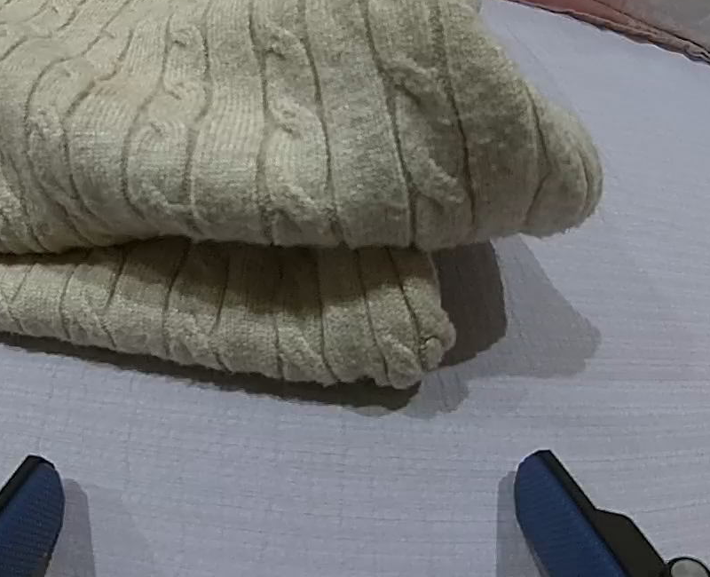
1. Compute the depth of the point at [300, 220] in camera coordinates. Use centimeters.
10.7 centimeters.
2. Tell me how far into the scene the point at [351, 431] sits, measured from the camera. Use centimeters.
13.5 centimeters.
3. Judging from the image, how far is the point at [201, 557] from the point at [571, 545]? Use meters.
0.082 meters.
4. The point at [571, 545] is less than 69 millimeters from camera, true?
Nope.
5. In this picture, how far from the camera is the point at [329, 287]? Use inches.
5.0 inches.
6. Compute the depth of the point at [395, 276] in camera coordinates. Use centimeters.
12.4 centimeters.
